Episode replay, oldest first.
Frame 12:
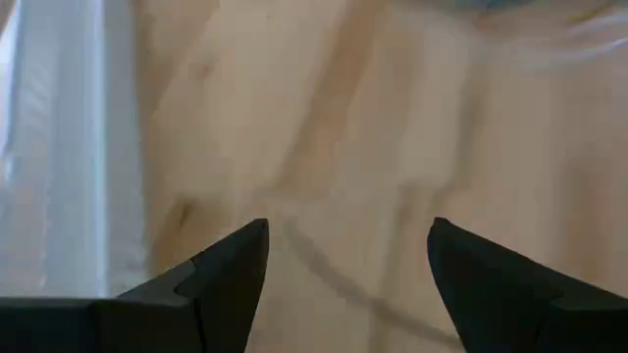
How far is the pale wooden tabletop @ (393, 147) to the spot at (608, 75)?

It comes to 7.4 inches.

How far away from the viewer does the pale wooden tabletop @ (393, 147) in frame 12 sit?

Around 8.4 inches.

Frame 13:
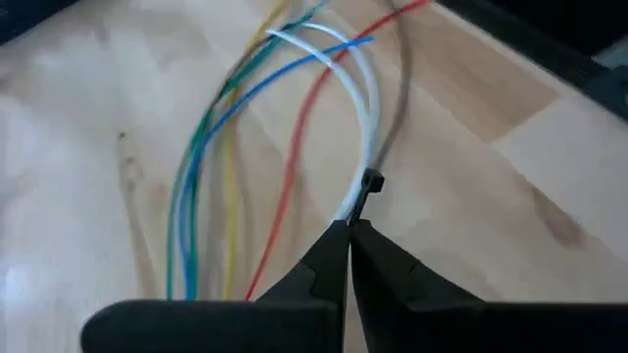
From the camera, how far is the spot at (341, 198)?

Looks like 6.4 inches.

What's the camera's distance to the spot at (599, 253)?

The camera is 4.9 inches from the spot at (599, 253).

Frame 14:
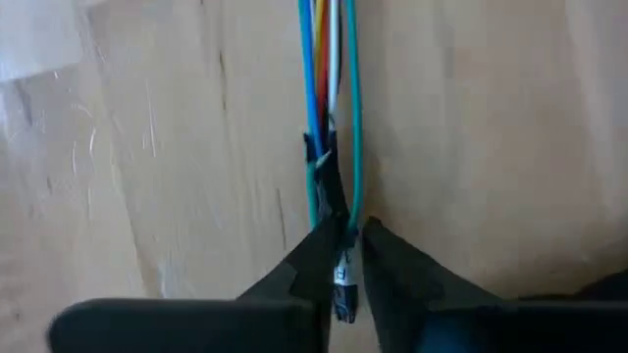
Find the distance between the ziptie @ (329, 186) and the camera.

4.2 inches.

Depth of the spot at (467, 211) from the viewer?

Around 4.6 inches.

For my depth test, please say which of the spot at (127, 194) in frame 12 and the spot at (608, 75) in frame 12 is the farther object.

I think the spot at (608, 75) in frame 12.

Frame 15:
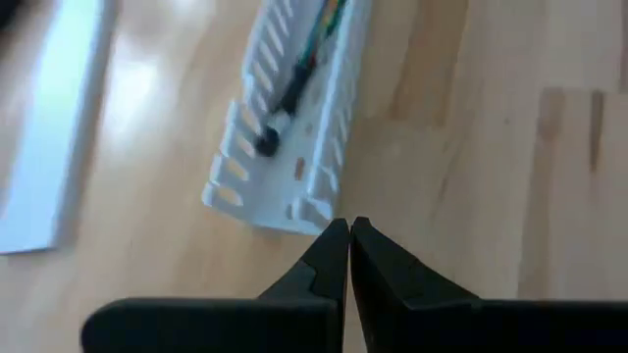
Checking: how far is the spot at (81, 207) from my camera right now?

That's 8.3 inches.

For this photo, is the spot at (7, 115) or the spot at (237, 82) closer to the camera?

The spot at (237, 82) is nearer.

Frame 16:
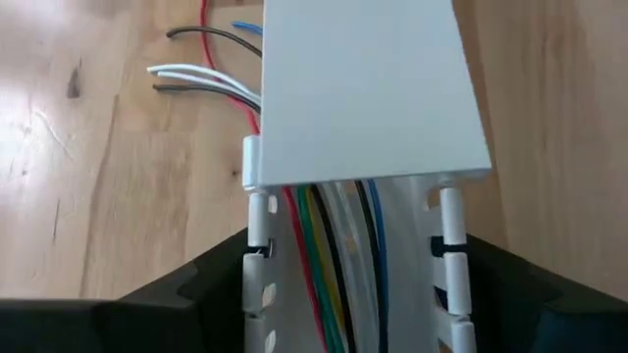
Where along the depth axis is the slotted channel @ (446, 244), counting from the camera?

It's roughly 3.2 inches from the lens.

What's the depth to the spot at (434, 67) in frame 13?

That's 7.3 inches.

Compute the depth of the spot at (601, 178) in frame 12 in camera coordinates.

Looks like 8.3 inches.

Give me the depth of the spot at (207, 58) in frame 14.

About 4.7 inches from the camera.

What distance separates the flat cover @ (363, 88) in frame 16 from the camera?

The depth is 3.4 inches.

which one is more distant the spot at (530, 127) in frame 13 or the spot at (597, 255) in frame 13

My answer is the spot at (530, 127) in frame 13.

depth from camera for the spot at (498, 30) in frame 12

10.2 inches.

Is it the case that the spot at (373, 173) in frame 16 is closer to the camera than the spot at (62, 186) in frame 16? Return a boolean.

True

